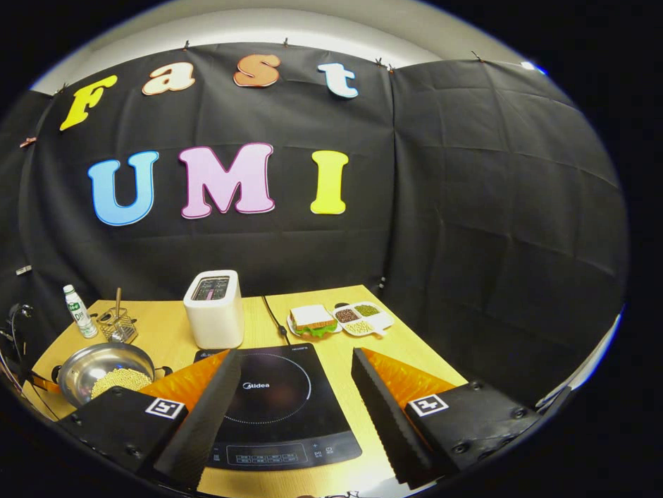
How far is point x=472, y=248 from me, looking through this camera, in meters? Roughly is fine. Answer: 0.82 meters
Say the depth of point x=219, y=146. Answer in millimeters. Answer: 732 millimeters
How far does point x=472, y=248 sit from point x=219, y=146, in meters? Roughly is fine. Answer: 1.13 meters
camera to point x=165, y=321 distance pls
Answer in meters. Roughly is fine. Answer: 0.56 meters
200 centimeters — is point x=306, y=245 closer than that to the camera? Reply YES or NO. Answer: YES
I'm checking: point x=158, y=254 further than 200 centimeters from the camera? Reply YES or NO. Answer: NO
